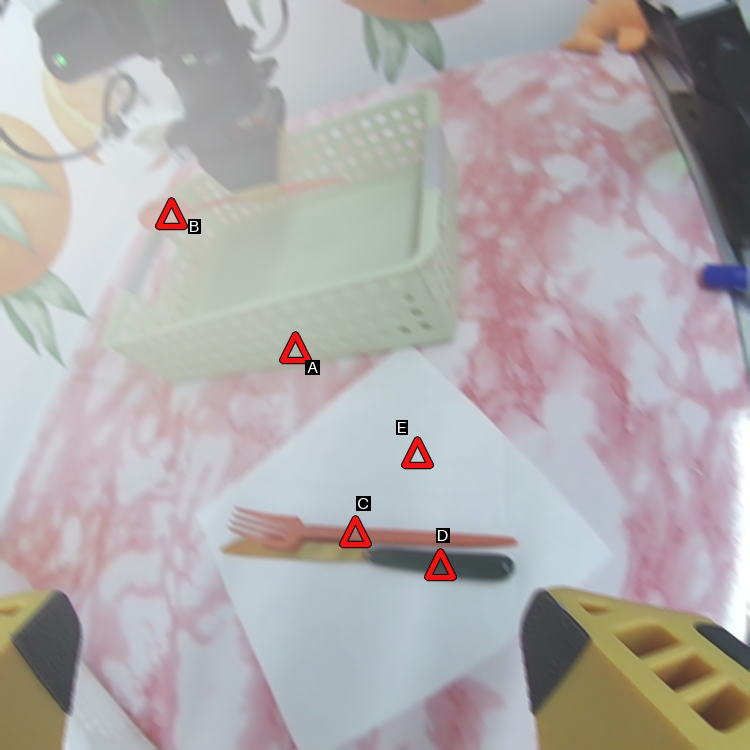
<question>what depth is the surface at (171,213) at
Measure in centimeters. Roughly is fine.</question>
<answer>41 centimeters</answer>
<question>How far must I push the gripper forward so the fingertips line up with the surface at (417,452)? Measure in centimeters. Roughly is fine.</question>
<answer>18 centimeters</answer>
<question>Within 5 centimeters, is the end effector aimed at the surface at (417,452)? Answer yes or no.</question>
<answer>no</answer>
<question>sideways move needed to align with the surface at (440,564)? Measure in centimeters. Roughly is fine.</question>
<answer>8 centimeters right</answer>
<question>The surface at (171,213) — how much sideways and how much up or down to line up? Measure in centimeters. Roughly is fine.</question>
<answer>8 centimeters left / 1 centimeter up</answer>
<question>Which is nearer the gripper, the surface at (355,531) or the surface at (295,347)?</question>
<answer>the surface at (355,531)</answer>
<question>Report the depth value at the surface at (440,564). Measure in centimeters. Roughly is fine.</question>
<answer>25 centimeters</answer>
